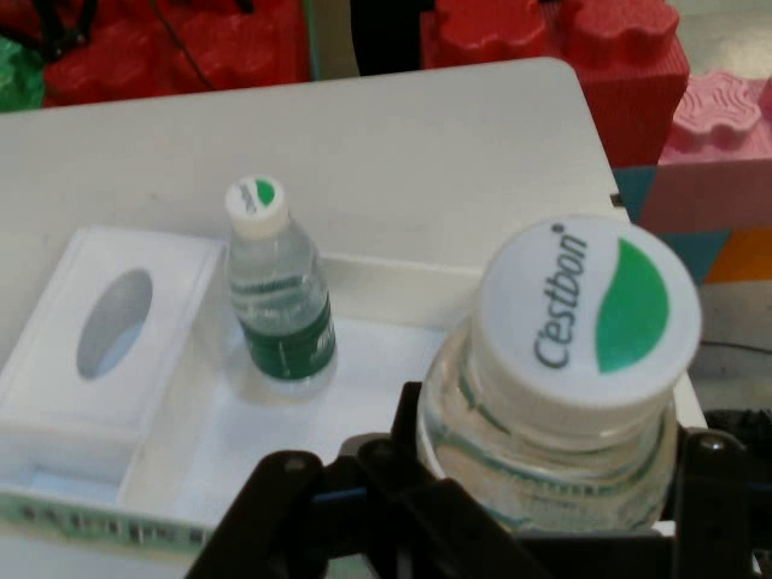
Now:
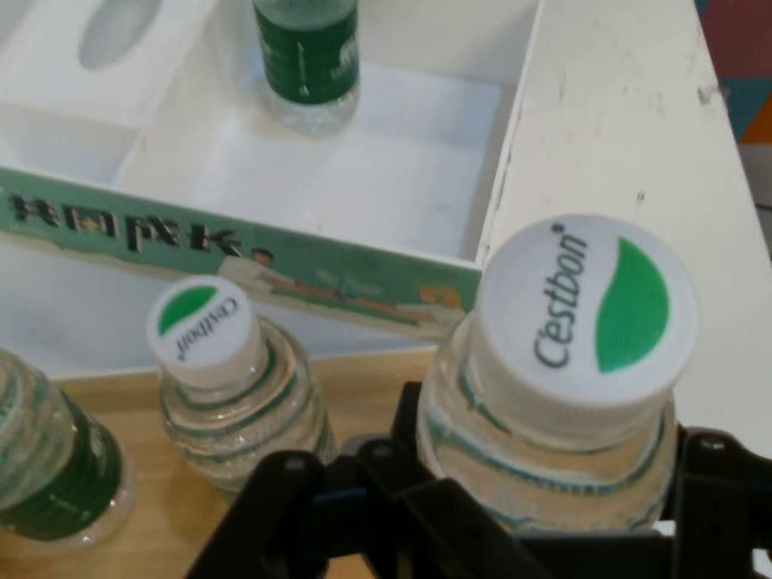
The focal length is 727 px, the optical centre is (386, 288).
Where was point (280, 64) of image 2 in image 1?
[262, 355]
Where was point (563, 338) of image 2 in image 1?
moved
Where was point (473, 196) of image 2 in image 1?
hidden
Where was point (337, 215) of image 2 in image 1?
hidden
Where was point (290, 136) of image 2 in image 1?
[276, 399]
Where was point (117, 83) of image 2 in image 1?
[116, 392]
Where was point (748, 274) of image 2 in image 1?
hidden
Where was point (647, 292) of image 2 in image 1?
moved
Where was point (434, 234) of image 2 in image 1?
hidden
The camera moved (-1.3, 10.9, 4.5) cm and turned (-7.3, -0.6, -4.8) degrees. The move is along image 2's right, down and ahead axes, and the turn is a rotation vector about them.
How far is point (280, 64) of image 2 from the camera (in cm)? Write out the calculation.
Match in image 1: (262, 355)
Lens distortion: small
With the camera's turn undone = (262, 355) rotated by (7.3, 0.6, 4.8) degrees = (269, 252)
Disparity in y = 252 - 64 = 188 px
Pixels from centre = 252 - 288 = -36 px
Depth = (focal length × move down - pixels from centre × move ahead) / disparity = (727 × 10.9 - (-36) × 4.5) / 188 = (7924.3 - (-162)) / 188 = 8086.3 / 188 = 43.0 cm
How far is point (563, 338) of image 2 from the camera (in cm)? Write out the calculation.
Match in image 1: it moved, so can't triangulate
Estimated depth ≈ 11.1 cm
